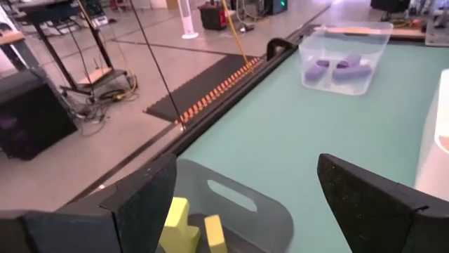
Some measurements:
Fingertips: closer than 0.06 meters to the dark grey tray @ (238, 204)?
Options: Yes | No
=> No
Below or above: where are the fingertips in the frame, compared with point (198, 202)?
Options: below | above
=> above
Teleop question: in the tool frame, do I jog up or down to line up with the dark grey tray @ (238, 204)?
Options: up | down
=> down
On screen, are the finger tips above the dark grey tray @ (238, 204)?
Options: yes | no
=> yes
